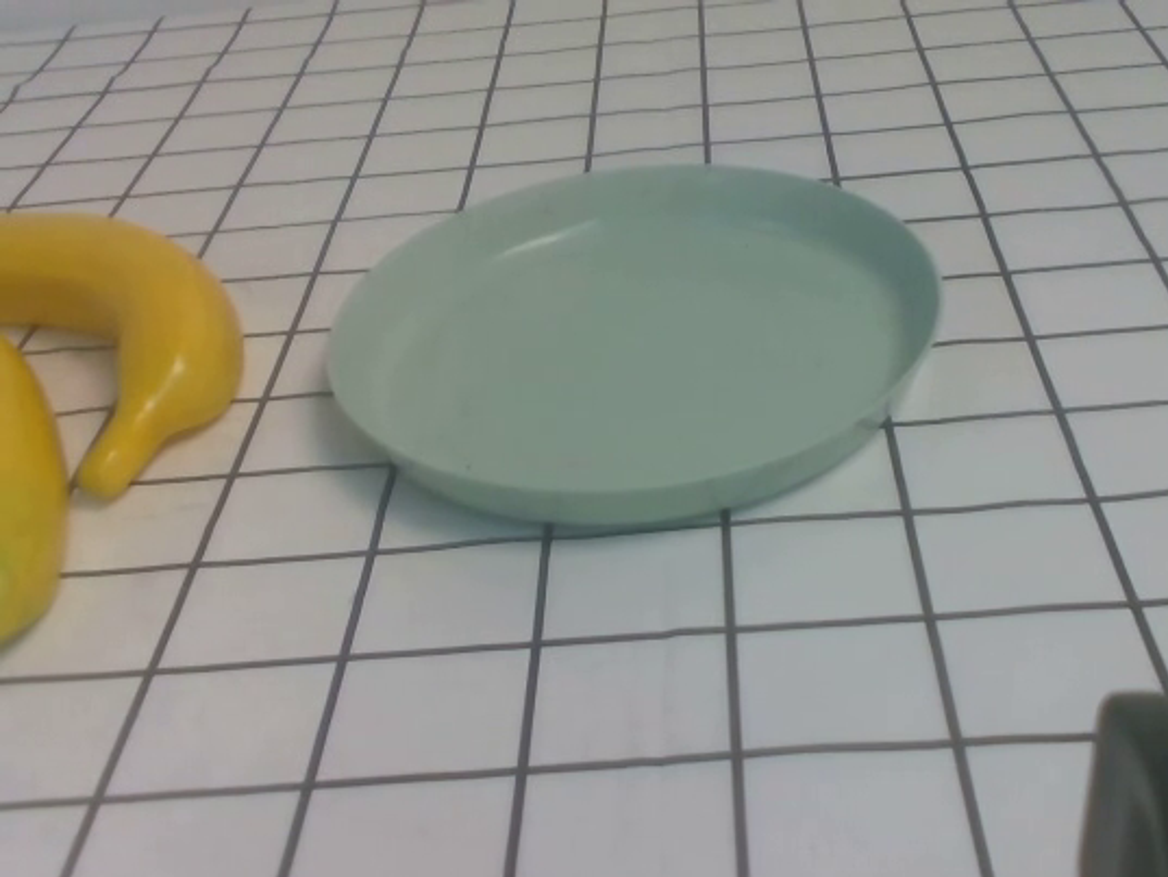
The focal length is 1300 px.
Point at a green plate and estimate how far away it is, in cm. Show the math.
Location: (660, 342)
Edges: (328, 362), (932, 331)
Span in the image = √((932 − 328)² + (362 − 331)²) = 605 px
True span ≈ 18.2 cm
Distance from the camera = focal length × true span ÷ span in the image = 1300 × 18.2 ÷ 605 = 39.1 cm
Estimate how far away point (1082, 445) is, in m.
0.37
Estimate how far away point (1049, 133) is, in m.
0.54
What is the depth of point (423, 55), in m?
0.67
